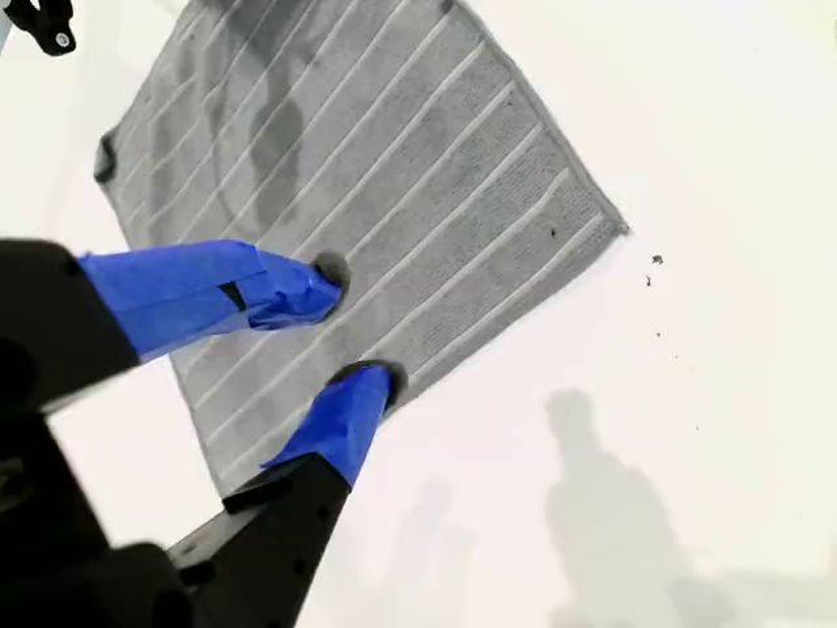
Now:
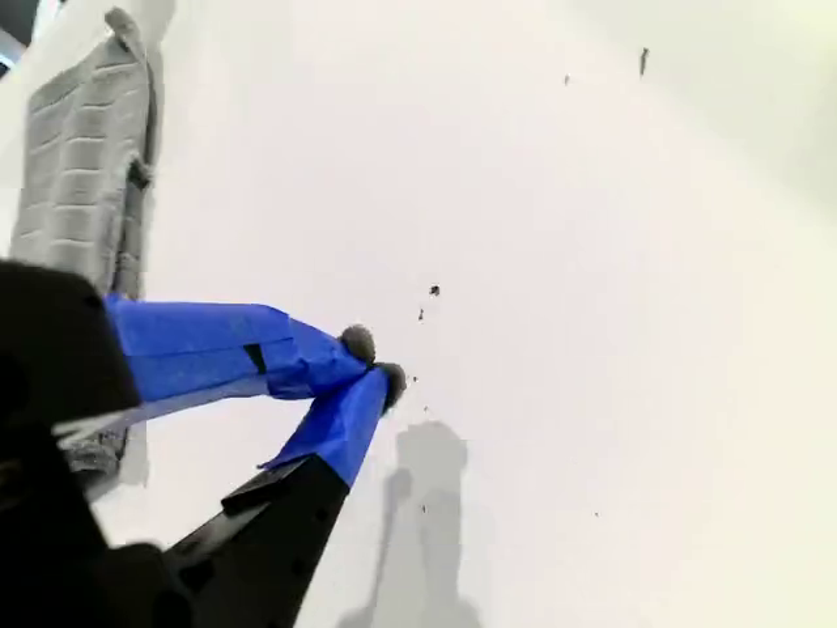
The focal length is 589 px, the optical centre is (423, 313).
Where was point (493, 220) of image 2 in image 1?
[710, 229]
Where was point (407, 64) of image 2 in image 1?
[579, 77]
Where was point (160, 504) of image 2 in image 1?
[450, 468]
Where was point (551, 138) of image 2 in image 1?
[753, 152]
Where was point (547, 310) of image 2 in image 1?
[779, 305]
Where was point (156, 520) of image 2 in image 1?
[451, 480]
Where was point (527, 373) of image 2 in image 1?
[771, 355]
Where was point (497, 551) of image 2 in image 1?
[771, 482]
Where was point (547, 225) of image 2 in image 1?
[765, 233]
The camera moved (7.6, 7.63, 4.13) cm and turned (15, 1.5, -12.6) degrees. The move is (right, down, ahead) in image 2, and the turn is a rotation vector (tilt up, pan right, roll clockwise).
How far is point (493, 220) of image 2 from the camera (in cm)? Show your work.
Same point in image 1: (710, 229)
Lens distortion: small
Without the rotation = (710, 229) rotated by (-15, -1.5, 12.6) degrees = (689, 446)
Parallax in y = 446 − 220 = 226 px
Pixels from centre = 446 − 313 = 133 px
Depth = (focal length × move down − pixels from centre × move ahead) ÷ parallax = (589 × 7.63 − 133 × 4.13) ÷ 226 = (4494.07 − 549.29) ÷ 226 = 3944.78 ÷ 226 = 17.5 cm
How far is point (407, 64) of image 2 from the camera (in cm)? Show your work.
Same point in image 1: (579, 77)
Lens distortion: small
Without the rotation = (579, 77) rotated by (-15, -1.5, 12.6) degrees = (582, 277)
Parallax in y = 277 − 64 = 213 px
Pixels from centre = 277 − 313 = -36 px
Depth = (focal length × move down − pixels from centre × move ahead) ÷ parallax = (589 × 7.63 − (-36) × 4.13) ÷ 213 = (4494.07 − (-148.68)) ÷ 213 = 4642.75 ÷ 213 = 21.8 cm
